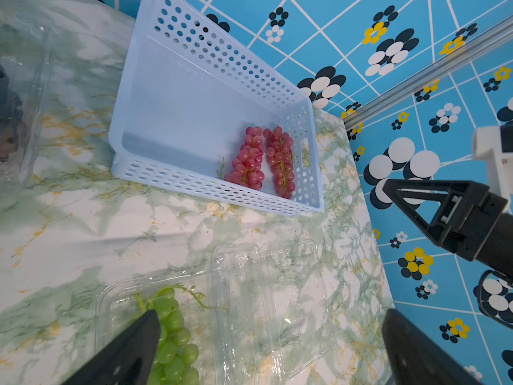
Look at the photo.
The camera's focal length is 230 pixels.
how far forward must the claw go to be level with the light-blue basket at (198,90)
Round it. 38 cm
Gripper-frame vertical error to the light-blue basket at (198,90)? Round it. up 6 cm
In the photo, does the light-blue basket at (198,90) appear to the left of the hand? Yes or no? yes
